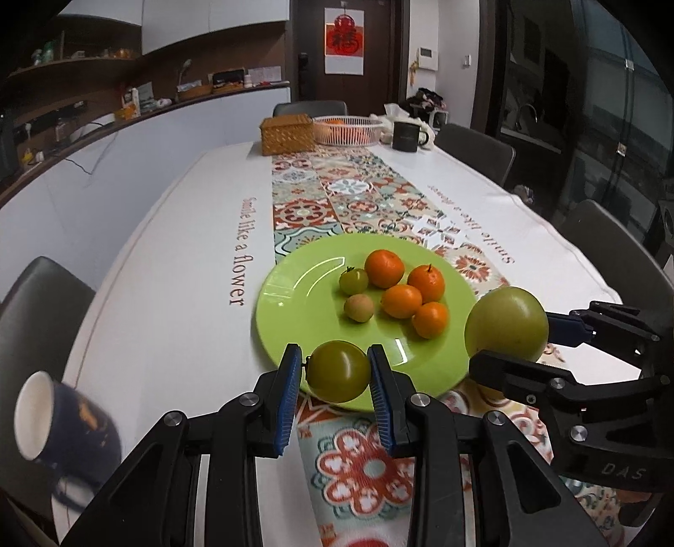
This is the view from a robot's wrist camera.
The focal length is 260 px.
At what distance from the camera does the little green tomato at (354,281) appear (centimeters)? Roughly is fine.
25 cm

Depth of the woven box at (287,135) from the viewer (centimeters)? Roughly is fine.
65 cm

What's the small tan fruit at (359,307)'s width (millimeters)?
28 mm

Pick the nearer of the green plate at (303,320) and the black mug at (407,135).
the green plate

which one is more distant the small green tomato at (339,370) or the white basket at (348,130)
the white basket

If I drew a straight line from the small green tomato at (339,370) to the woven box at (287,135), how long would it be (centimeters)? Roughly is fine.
73 cm

